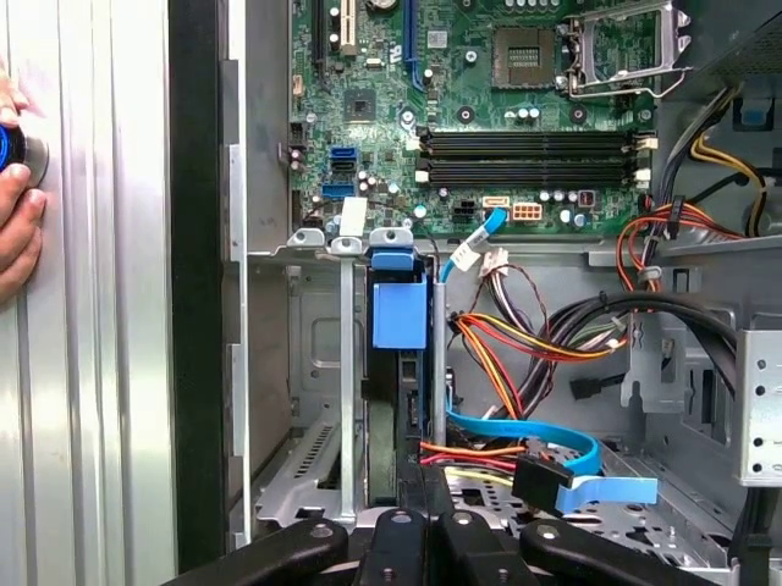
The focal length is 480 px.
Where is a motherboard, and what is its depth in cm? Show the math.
Position in the image: (435, 109)
Edges: (291, 119), (653, 119)
Span in pixels = 653 − 291 = 362 px
True span ≈ 24.5 cm
Depth = focal length × true span ÷ span in pixels = 480 × 24.5 ÷ 362 = 32.5 cm
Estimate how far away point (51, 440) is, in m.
0.373
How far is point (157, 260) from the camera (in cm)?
36.4
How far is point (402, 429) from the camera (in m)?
0.201
